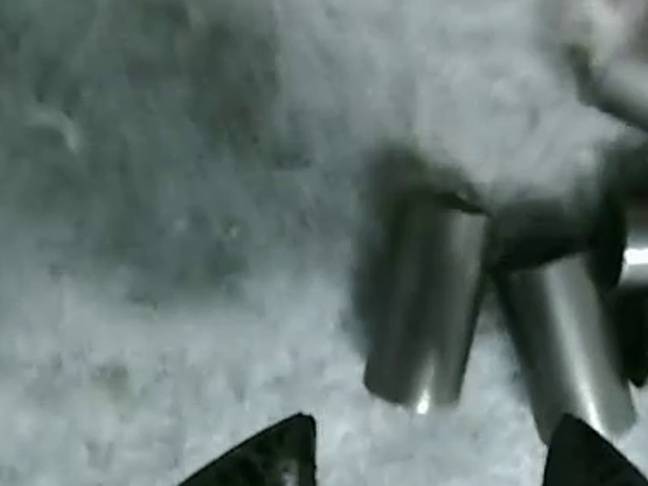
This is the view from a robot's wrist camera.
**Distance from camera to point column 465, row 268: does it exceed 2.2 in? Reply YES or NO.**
YES

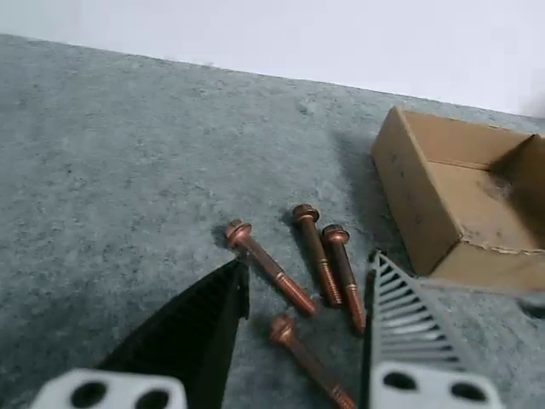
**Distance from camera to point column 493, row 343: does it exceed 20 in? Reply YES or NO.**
NO

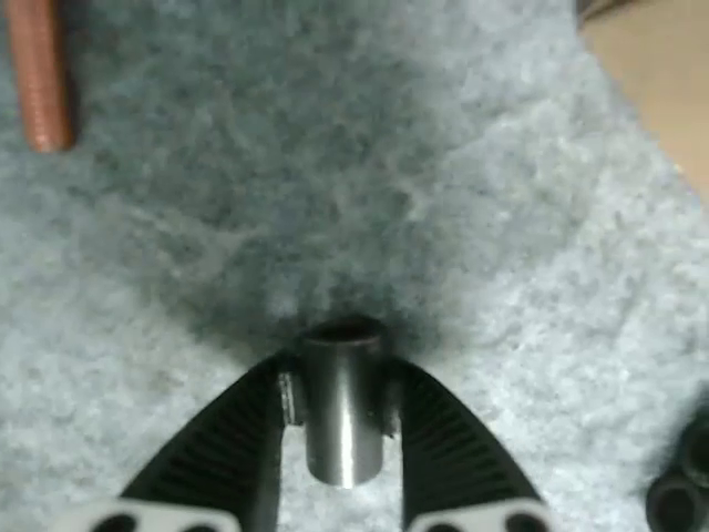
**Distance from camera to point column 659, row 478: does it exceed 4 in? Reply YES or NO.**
YES

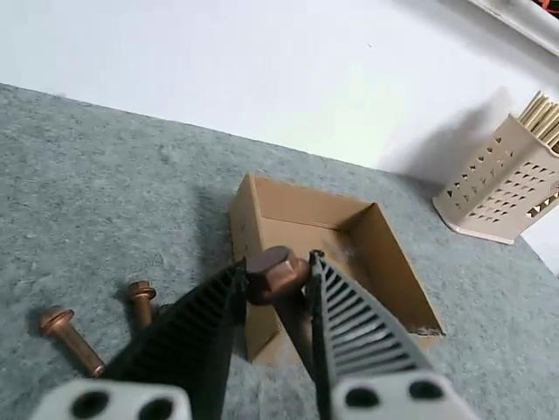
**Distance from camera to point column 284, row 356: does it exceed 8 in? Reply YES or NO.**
YES

